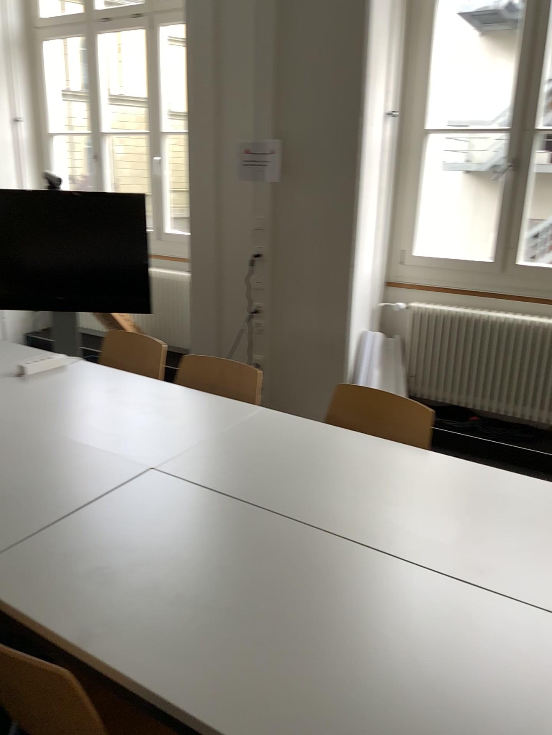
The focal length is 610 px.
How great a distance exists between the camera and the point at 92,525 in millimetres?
1510

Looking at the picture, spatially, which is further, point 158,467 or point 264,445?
point 264,445

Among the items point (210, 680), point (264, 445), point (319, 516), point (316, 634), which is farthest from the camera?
point (264, 445)

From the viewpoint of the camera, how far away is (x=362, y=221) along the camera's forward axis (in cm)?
352

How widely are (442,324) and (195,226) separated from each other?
1673mm

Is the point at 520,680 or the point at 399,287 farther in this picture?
the point at 399,287

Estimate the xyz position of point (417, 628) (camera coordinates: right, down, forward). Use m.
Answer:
(0.28, 0.53, 1.20)

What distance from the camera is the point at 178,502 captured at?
1631 millimetres

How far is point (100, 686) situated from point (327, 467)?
3.07ft

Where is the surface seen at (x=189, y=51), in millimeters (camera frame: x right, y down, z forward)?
(-519, -1880, 3736)

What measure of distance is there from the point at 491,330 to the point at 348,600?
2.66 meters

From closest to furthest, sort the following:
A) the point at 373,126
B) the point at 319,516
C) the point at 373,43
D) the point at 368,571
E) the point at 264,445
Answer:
1. the point at 368,571
2. the point at 319,516
3. the point at 264,445
4. the point at 373,43
5. the point at 373,126

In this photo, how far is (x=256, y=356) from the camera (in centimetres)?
393

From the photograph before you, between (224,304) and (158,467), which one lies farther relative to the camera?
(224,304)

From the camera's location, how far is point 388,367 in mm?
3863

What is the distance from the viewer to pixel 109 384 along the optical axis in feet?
8.16

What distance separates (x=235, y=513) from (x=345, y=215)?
2.27 m

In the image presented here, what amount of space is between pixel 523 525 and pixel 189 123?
126 inches

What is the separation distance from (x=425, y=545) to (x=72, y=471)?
1.01 metres

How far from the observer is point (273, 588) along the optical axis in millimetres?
1305

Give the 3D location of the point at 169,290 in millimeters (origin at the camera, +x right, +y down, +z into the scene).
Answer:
(-805, -532, 4684)

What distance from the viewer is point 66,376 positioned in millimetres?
2574

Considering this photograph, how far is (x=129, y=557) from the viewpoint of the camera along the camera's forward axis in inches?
54.7
